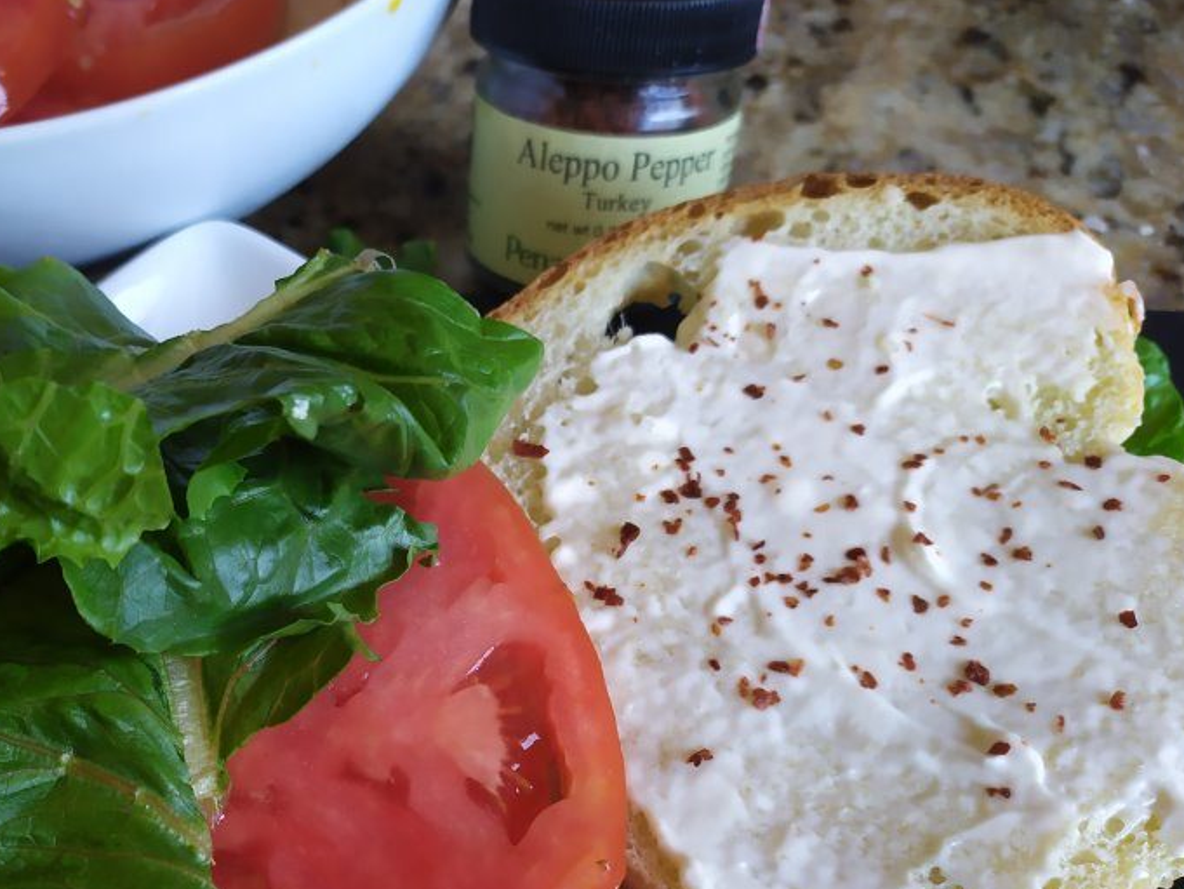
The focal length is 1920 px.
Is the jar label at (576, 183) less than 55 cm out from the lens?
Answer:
Yep.
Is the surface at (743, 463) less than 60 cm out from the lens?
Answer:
Yep.
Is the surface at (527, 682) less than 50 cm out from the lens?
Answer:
Yep.
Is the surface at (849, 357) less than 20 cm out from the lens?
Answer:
Nope.
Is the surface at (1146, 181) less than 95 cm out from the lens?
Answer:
Yep.
